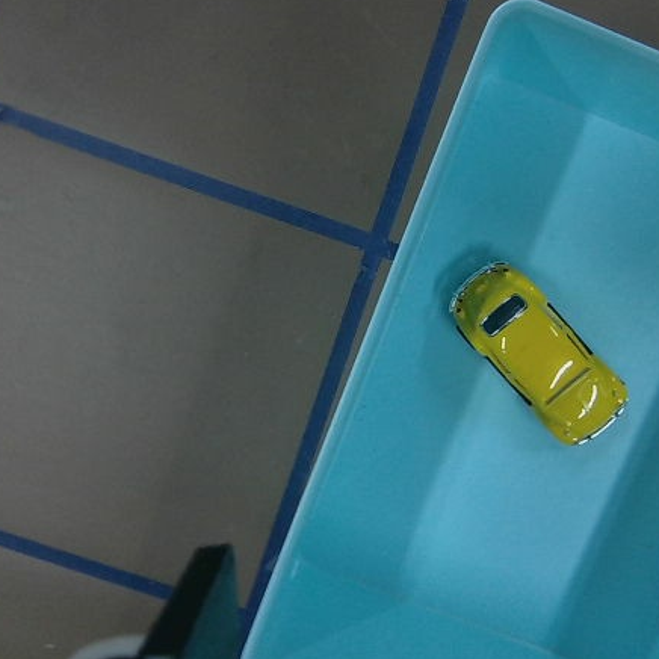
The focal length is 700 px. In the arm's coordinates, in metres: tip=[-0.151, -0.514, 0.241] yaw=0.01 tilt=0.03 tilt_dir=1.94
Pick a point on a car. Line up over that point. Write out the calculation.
Car: at (502, 312)
Spot straight below the gripper: (420, 372)
Error right in the image ≈ 0.041 m
Error up in the image ≈ 0.037 m
Image right, in the arm's axes = (cos(yaw), sin(yaw)) = (cos(0.01), sin(0.01)) = (1.000, 0.010)
Image up, in the arm's axes = (-sin(yaw), cos(yaw)) = (-0.010, 1.000)
Move = error right · image right + error up · image up = 0.041 · (1.000, 0.010) + 0.037 · (-0.010, 1.000) = (0.041, 0.037) m
Goal = tip + move = (-0.151, -0.514) + (0.041, 0.037) = (-0.110, -0.477) m
Length of the move = √(0.041² + 0.037²) = 0.055 m
Lined up to begin with (within 0.02 m)? 0.055 ≥ 0.02, so no
